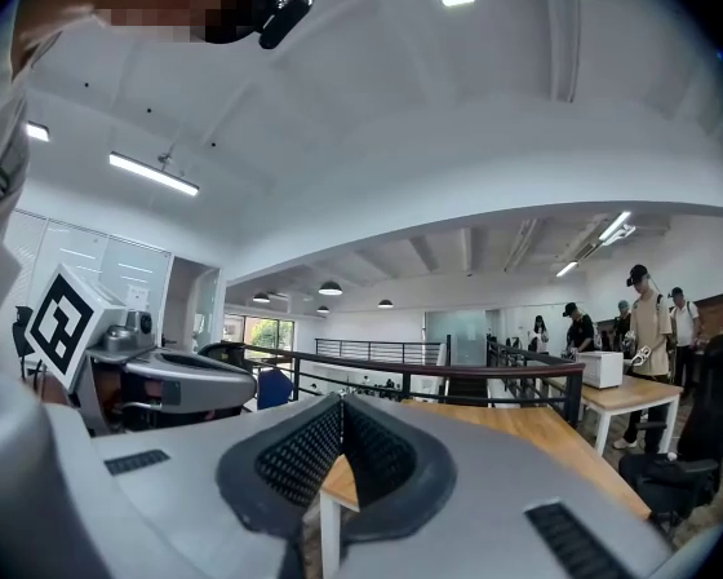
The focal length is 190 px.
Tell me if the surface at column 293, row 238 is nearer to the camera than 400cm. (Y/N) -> Y.
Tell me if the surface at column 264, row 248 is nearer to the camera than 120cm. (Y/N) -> N.
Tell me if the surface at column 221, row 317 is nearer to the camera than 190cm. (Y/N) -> N.
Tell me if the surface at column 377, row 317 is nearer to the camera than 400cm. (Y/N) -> N.
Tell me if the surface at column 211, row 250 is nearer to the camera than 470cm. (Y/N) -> Y.
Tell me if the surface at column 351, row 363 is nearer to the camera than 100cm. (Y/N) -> N.
